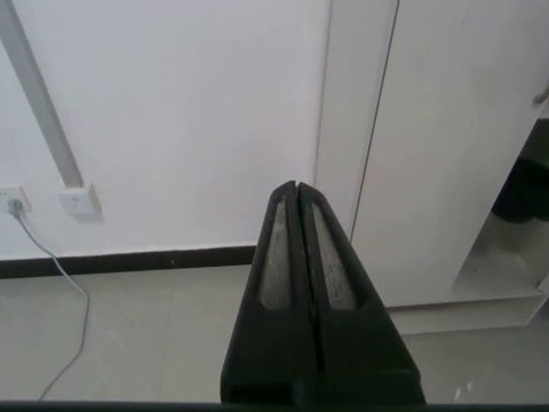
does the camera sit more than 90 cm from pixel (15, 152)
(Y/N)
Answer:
N
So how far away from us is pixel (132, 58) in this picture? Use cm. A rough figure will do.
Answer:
63 cm
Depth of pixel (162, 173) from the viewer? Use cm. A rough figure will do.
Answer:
77 cm
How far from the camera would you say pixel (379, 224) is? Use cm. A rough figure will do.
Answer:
59 cm
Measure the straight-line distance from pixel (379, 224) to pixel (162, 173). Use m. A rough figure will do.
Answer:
0.45 m
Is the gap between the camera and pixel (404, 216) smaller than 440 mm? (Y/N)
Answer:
N
